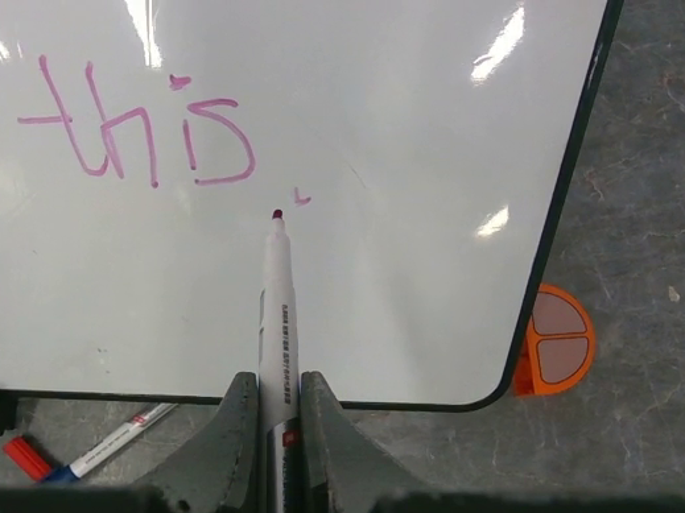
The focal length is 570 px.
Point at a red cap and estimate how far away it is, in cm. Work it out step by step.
Pixel: (25, 455)
Endpoints: (10, 441), (45, 475)
Size in pixels = sqrt((45 - 10)**2 + (475 - 441)**2) = 49 px
True size ~ 3.0 cm
Distance from the camera = focal length * true size / size in pixels = 570 * 3.0 / 49 = 34.9 cm
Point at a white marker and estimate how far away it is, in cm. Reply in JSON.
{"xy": [277, 375], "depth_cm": 13.5}
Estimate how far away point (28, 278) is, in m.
0.286
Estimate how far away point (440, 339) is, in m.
0.290
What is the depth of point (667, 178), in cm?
36.6
